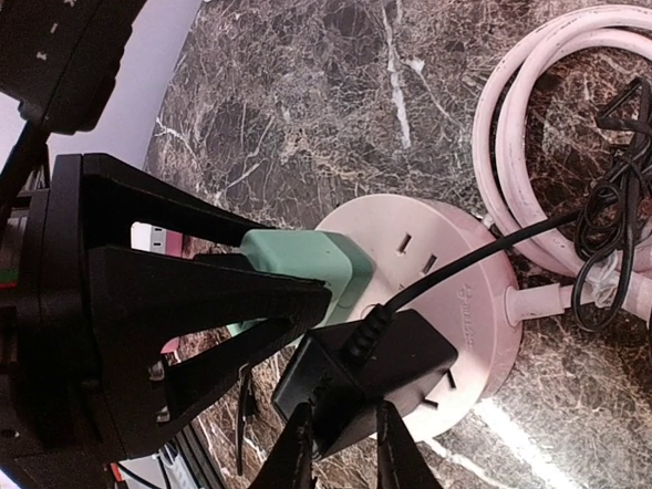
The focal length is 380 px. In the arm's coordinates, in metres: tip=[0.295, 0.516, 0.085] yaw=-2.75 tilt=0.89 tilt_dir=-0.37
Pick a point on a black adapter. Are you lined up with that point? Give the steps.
Black adapter: pixel (348, 367)
Going straight down, the gripper lands at: (345, 417)
Error right in the image ~ 0.004 m
Error up in the image ~ 0.016 m
Image right, in the arm's axes = (cos(yaw), sin(yaw)) = (cos(-2.75), sin(-2.75)) = (-0.924, -0.382)
Image up, in the arm's axes = (-sin(yaw), cos(yaw)) = (0.382, -0.924)
Move = error right * image right + error up * image up = 0.004 * (-0.924, -0.382) + 0.016 * (0.382, -0.924) = (0.002, -0.016) m
Goal = tip + move = (0.295, 0.516) + (0.002, -0.016) = (0.297, 0.500) m
Length of the move = sqrt(0.002**2 + (-0.016)**2) = 0.016 m
Lined up (within 0.02 m)? 0.016 < 0.02, so yes
